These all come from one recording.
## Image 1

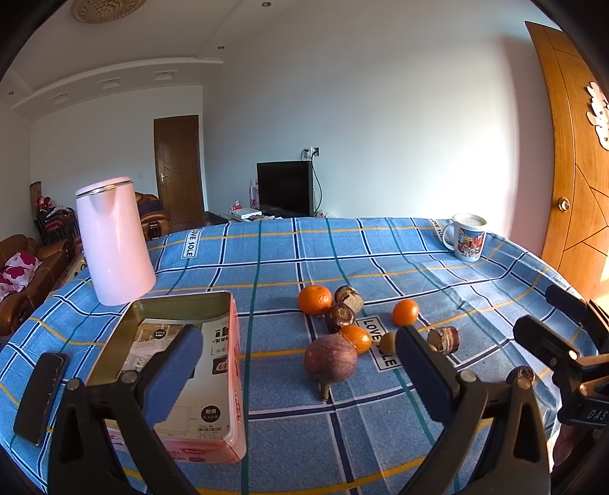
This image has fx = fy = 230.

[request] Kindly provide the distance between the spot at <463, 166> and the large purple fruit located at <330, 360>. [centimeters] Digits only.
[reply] 128.5
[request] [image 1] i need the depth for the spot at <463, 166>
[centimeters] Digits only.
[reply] 94.1
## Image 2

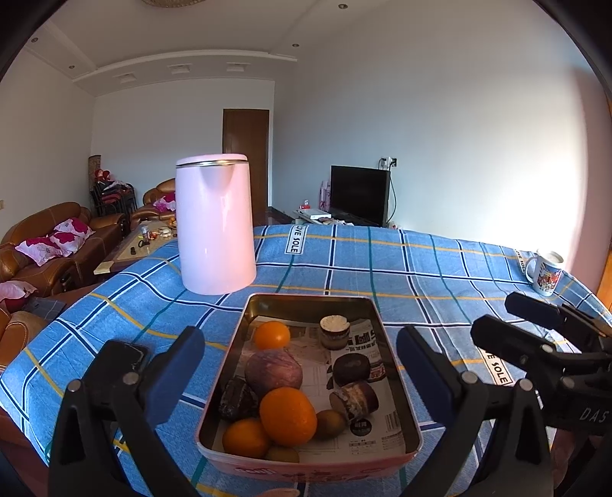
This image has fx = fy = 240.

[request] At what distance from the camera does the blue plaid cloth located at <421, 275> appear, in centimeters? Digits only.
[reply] 42.4
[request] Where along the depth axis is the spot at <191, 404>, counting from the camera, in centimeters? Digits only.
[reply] 17.0
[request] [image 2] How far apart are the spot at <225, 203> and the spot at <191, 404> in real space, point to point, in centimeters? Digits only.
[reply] 26.5
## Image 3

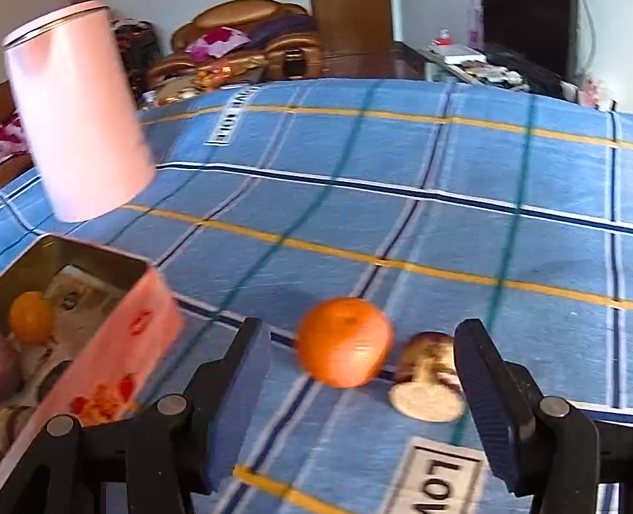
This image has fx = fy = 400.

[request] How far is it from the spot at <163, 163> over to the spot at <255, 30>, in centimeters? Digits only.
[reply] 331.0
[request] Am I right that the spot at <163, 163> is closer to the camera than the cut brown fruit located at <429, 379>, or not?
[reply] nope
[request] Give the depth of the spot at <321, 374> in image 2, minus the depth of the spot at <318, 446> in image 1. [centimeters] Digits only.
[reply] 7.6
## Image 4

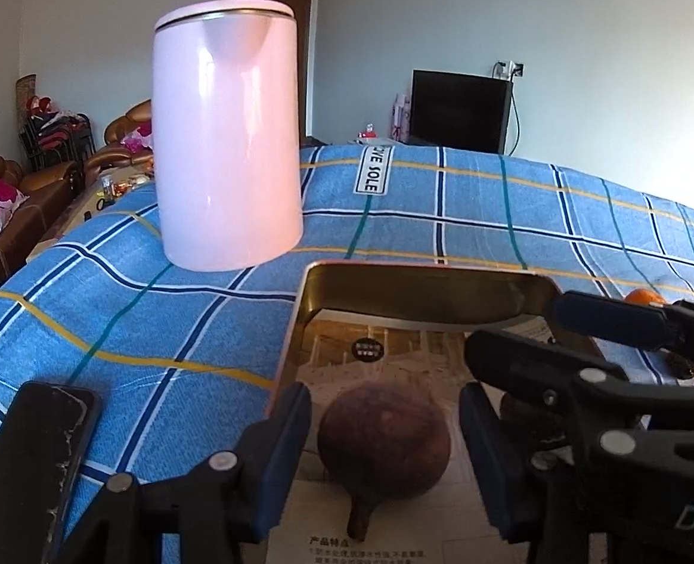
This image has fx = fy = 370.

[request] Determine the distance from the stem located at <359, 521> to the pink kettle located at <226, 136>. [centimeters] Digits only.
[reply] 25.5
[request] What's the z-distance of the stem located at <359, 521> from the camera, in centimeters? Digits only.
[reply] 11.3
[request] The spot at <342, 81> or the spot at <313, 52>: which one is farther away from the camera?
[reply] spot at <313, 52>
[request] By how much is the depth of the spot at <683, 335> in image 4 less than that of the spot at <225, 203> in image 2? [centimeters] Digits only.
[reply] 22.7
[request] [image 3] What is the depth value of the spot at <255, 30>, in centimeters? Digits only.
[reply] 313.9
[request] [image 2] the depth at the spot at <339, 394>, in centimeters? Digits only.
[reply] 16.5
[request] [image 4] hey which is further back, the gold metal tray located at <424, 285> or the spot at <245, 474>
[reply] gold metal tray located at <424, 285>
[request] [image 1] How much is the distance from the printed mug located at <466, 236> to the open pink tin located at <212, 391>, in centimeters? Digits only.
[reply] 56.6
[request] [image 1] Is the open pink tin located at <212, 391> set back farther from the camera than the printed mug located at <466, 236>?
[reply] nope
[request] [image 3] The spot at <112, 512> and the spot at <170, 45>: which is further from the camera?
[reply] spot at <170, 45>
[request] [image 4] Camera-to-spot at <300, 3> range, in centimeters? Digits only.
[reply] 336.9
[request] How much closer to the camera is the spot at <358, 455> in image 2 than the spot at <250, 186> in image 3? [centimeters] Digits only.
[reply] 23.2
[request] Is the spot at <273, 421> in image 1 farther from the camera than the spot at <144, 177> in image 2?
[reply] nope
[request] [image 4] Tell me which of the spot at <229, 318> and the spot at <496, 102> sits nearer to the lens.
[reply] spot at <229, 318>
